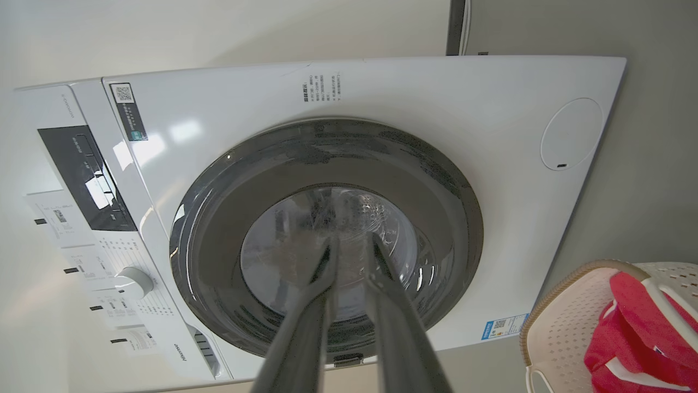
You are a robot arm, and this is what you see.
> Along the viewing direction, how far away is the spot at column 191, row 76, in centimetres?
30.4 centimetres
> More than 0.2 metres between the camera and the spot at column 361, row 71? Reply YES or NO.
YES
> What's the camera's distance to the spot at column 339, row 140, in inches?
12.5 inches
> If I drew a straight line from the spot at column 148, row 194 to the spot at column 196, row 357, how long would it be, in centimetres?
39.8 centimetres
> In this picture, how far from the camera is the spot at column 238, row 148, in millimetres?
308 millimetres
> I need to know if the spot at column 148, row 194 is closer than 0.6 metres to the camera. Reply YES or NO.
YES
